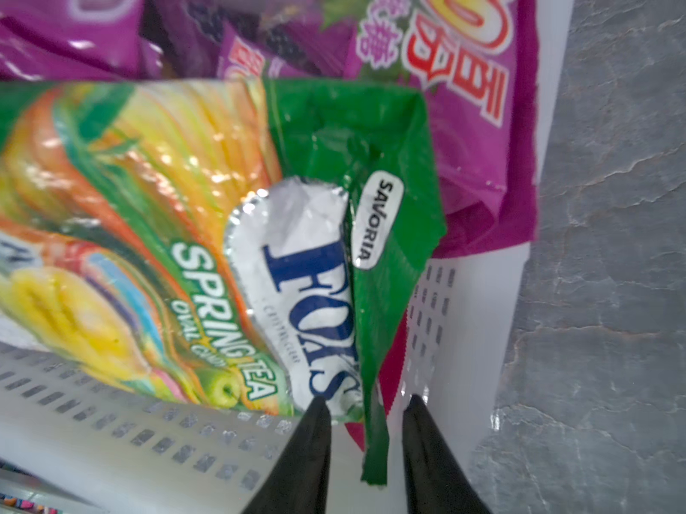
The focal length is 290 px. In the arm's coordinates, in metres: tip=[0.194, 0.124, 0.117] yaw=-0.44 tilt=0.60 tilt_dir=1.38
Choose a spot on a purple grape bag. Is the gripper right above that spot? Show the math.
Purple grape bag: at (31, 40)
Going straight down, the gripper lands at: (366, 408)
Gap right in the image: about -0.076 m
Gap up in the image: about 0.095 m
Image right, in the arm's axes = (cos(yaw), sin(yaw)) = (cos(-0.44), sin(-0.44)) = (0.905, -0.426)
Image up, in the arm's axes = (-sin(yaw), cos(yaw)) = (0.426, 0.905)
Move = gap right * image right + gap up * image up = -0.076 * (0.905, -0.426) + 0.095 * (0.426, 0.905) = (-0.028, 0.118) m
New position = tip + move = (0.194, 0.124) + (-0.028, 0.118) = (0.166, 0.242) m
Length of the move = sqrt((-0.028)^2 + 0.118^2) = 0.121 m
Lined up (within 0.02 m)? 0.121 >= 0.02, so no
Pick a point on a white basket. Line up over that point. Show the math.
White basket: at (57, 440)
Going straight down, the gripper lands at: (366, 408)
Gap right in the image: about -0.134 m
Gap up in the image: about -0.022 m
Image right, in the arm's axes = (cos(yaw), sin(yaw)) = (cos(-0.44), sin(-0.44)) = (0.905, -0.426)
Image up, in the arm's axes = (-sin(yaw), cos(yaw)) = (0.426, 0.905)
Move = gap right * image right + gap up * image up = -0.134 * (0.905, -0.426) + (-0.022) * (0.426, 0.905) = (-0.131, 0.037) m
New position = tip + move = (0.194, 0.124) + (-0.131, 0.037) = (0.063, 0.161) m
Length of the move = sqrt((-0.131)^2 + 0.037^2) = 0.136 m
Lined up before moving (within 0.02 m)? 0.136 >= 0.02, so no
